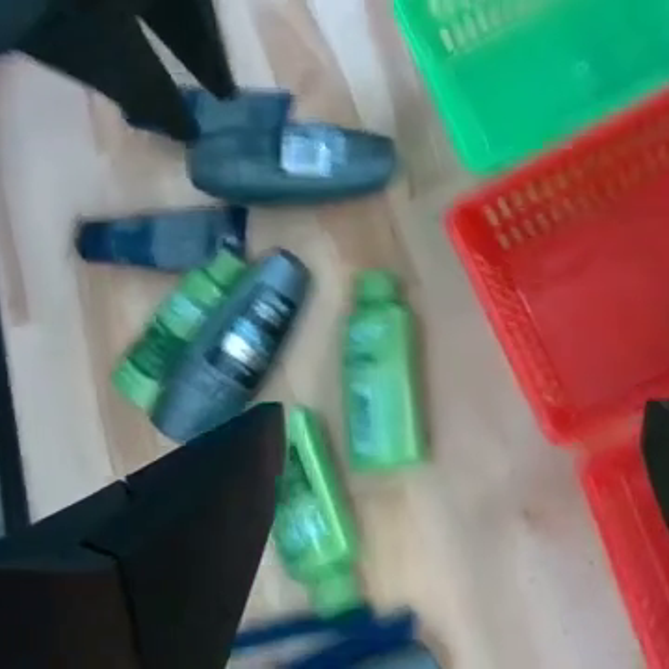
Q: In which direction, right or left, would the green slotted plastic basket at 537,65 travel across the frame if it were taken away from the middle?
[A] right [B] left
A: A
Q: If the green slotted plastic basket at 537,65 were pushed a little toward the right edge of the frame, would it get farther from the centre?
[A] no [B] yes
A: B
